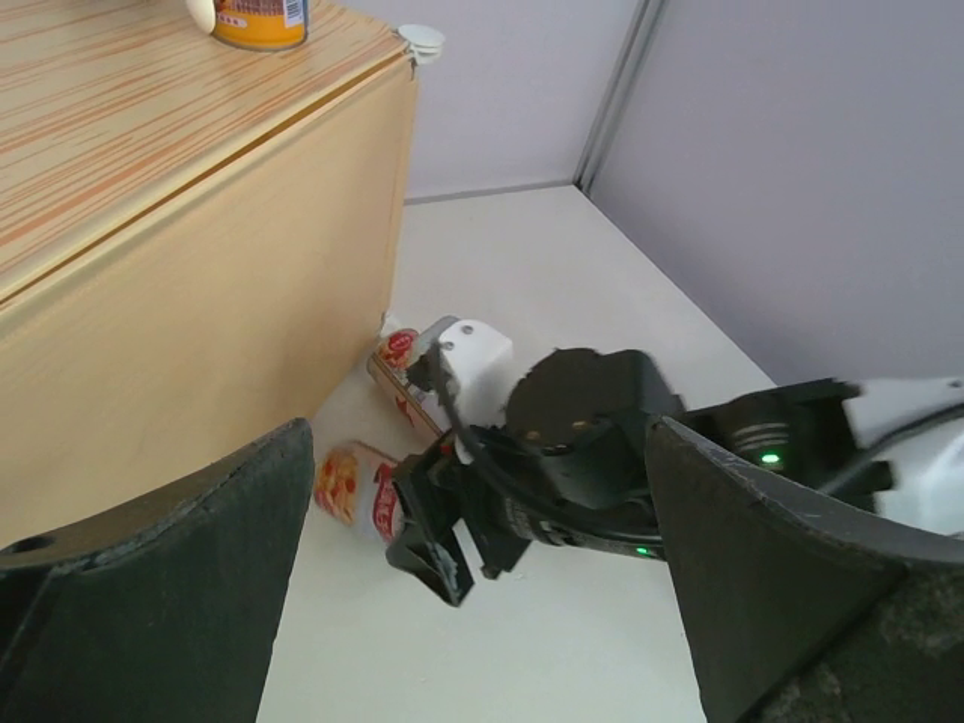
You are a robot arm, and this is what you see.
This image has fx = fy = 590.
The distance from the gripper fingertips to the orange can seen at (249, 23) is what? 13.7in
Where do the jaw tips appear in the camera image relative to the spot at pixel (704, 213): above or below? below
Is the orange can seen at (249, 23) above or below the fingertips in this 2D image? above
